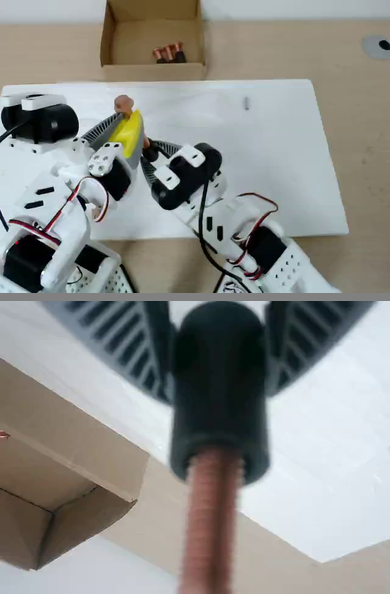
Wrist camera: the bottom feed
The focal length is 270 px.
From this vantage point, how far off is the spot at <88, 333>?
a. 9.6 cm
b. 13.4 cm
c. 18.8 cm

a

